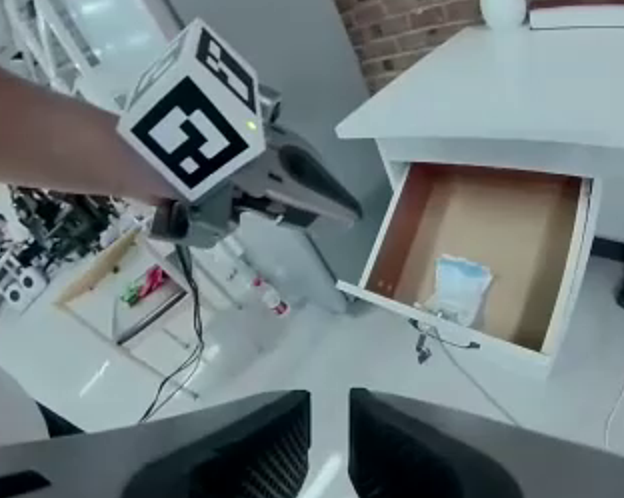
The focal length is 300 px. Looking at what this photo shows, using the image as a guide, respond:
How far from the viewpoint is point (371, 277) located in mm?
565

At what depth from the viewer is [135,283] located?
1258 millimetres

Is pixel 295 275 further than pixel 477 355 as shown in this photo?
Yes

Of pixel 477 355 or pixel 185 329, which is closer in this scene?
pixel 477 355

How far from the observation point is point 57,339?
7.587 feet

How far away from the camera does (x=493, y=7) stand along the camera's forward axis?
0.548 metres

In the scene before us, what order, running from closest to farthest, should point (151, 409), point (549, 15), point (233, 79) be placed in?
point (233, 79), point (549, 15), point (151, 409)

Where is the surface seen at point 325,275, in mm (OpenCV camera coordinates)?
(48, 97, 1118)

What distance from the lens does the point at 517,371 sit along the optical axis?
31.46 inches

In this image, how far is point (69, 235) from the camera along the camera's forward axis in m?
2.564

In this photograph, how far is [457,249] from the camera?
21.63 inches

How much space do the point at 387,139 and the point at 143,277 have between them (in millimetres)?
1204

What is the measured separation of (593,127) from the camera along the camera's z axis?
9.23 inches

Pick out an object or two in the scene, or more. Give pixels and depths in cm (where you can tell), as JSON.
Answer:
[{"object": "box", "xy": [485, 217], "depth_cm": 52.5}, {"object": "flat book", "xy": [583, 15]}]

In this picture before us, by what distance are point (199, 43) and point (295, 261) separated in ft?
3.325

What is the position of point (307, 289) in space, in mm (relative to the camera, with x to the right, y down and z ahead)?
(-22, 175, 1314)

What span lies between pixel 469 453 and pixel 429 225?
1.963ft

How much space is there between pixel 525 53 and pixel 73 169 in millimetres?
696
